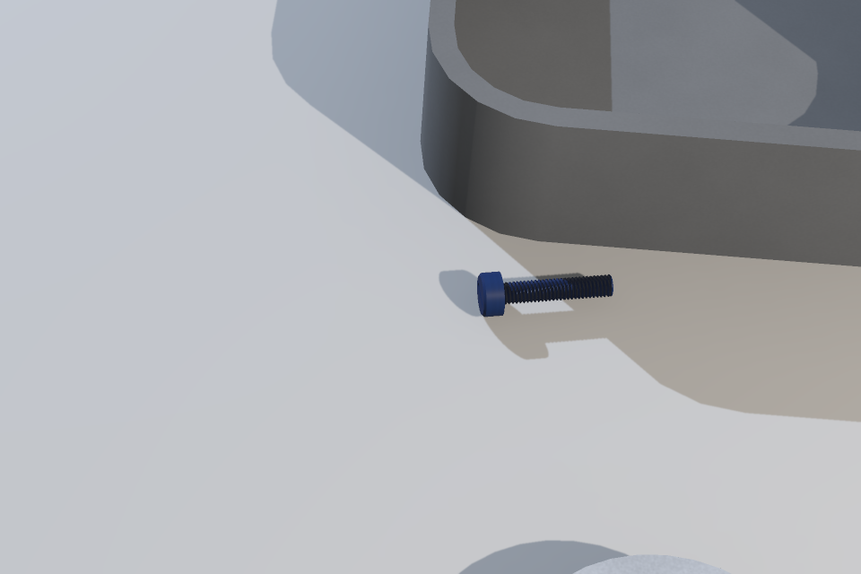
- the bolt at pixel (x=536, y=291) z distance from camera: 40.1 cm
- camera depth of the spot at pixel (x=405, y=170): 43.5 cm
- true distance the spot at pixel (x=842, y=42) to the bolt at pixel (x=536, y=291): 14.3 cm
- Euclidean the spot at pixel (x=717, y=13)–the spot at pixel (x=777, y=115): 4.5 cm
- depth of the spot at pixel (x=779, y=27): 47.7 cm
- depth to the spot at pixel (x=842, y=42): 47.4 cm
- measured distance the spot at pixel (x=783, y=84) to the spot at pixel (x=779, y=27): 2.5 cm
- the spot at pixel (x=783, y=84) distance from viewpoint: 46.1 cm
